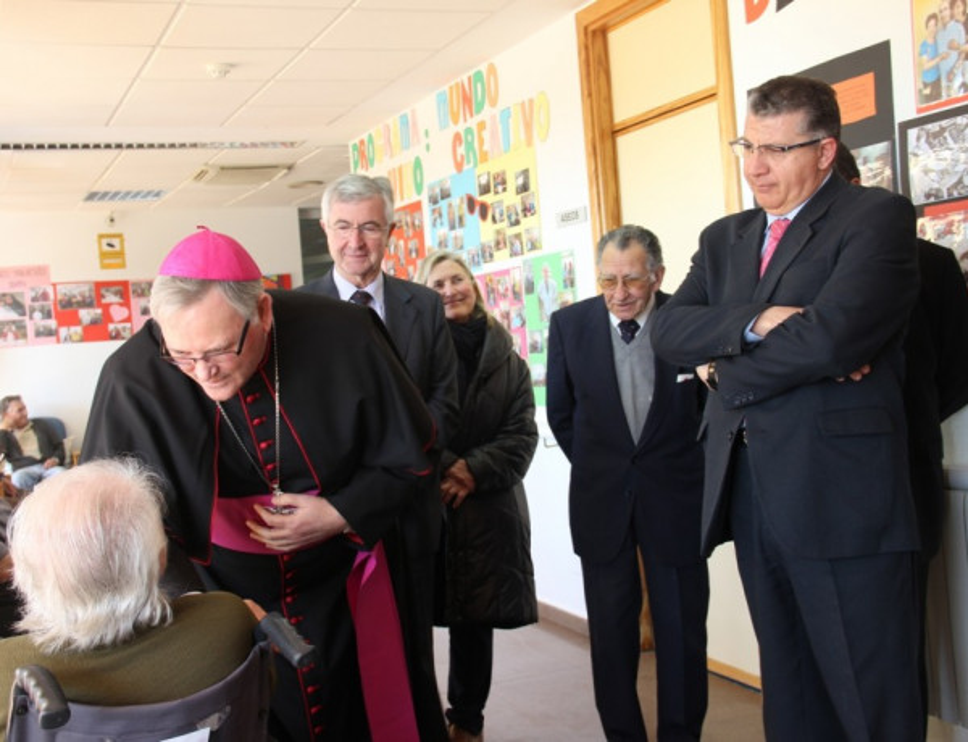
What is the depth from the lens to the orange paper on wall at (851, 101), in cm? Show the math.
Opposite edges: (851, 77), (863, 120)
Physical size across the view ~ 13.6 cm
Size in pixels = sqrt((863 - 851)**2 + (120 - 77)**2) = 45 px
Focal length ~ 1100 px
Distance from the camera = focal length * physical size / size in pixels = 1100 * 13.6 / 45 = 332.4 cm
